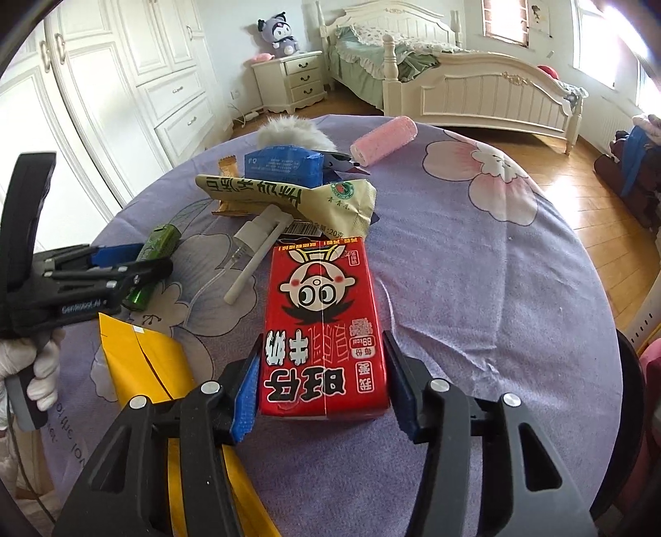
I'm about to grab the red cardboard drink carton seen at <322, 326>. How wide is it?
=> Somewhere near 4.8 cm.
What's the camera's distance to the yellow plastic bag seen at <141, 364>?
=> The yellow plastic bag seen at <141, 364> sits about 9.3 cm away.
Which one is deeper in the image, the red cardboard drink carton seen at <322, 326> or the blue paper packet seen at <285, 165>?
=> The blue paper packet sits farther back.
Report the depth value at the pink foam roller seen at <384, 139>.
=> It's 21.5 cm away.
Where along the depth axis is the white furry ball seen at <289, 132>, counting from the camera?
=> Its depth is about 18.2 cm.
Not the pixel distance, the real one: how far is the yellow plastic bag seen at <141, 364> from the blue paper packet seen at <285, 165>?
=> I'd say 15.6 cm.
